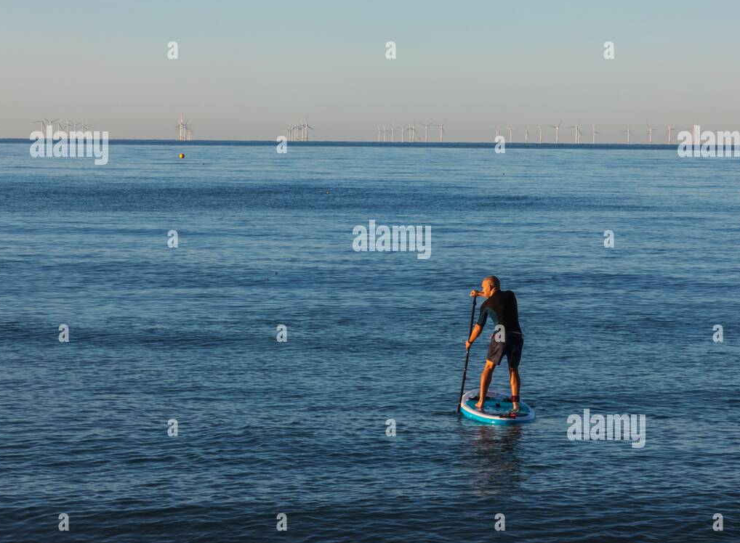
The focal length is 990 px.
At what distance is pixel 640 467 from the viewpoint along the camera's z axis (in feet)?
62.2

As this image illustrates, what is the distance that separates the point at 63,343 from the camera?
102ft

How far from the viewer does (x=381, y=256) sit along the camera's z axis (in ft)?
188

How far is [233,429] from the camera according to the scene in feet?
70.5

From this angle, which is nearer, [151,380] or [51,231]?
[151,380]

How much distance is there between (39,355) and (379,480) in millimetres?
14852

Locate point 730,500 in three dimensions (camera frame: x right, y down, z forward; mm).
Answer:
(6321, 4017, 17231)

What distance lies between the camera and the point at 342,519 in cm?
1646

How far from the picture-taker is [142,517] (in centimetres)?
1648

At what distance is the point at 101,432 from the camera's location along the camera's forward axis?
21.3 meters

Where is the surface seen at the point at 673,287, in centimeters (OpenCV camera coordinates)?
(1358, 73, 4412)

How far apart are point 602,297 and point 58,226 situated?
47.6 m

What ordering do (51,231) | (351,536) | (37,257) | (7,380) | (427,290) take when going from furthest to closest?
(51,231) > (37,257) > (427,290) > (7,380) > (351,536)

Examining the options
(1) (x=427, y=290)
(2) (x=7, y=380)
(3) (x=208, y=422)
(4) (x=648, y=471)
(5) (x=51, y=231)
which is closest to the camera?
(4) (x=648, y=471)

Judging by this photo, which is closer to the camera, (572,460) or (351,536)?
(351,536)

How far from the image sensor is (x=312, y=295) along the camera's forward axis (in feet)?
139

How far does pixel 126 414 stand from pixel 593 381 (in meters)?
11.9

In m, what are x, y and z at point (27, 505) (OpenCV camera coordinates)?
(-5.85, 4.00, 17.06)

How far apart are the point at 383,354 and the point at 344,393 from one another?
16.1 ft

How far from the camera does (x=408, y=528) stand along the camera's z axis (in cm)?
1601

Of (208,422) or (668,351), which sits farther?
(668,351)

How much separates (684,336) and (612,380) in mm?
7560

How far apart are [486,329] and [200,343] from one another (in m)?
9.36
